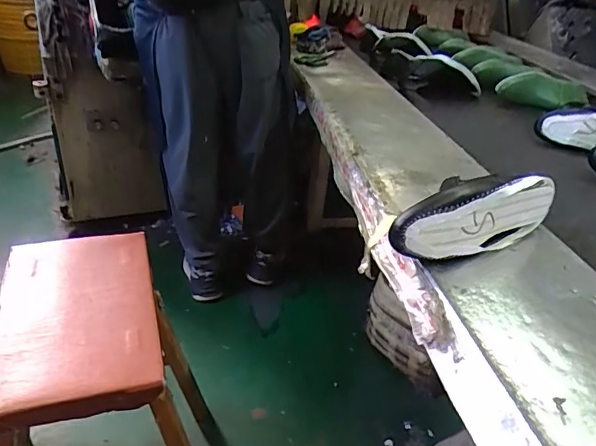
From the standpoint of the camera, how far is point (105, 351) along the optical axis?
0.660 meters

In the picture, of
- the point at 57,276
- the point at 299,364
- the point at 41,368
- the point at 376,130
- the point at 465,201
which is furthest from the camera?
the point at 299,364

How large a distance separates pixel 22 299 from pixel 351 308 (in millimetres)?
966

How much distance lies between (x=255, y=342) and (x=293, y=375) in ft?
0.480

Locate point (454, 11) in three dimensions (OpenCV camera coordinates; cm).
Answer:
(74.8, -101.1, 227.5)

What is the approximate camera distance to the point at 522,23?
2.530 meters

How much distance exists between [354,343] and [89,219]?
114.1 centimetres

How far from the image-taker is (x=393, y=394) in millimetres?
1267

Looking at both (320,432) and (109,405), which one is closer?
(109,405)

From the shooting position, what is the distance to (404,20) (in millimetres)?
2391

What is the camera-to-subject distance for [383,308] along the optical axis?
1.296m

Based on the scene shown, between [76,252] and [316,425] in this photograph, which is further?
[316,425]

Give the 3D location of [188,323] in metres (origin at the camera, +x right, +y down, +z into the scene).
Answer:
(-0.310, 0.286, 1.354)

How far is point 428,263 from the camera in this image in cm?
59.2

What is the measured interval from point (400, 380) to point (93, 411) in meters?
0.898

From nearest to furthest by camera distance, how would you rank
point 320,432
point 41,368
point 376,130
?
1. point 41,368
2. point 376,130
3. point 320,432

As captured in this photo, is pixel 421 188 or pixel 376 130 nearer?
pixel 421 188

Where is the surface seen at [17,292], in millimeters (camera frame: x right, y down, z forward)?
(-448, 111, 759)

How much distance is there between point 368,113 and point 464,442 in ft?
2.453

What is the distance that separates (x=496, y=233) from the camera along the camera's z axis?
619 mm

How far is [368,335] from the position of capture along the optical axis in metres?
1.414

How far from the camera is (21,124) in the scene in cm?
254.7

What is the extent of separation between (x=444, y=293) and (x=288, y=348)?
889 mm
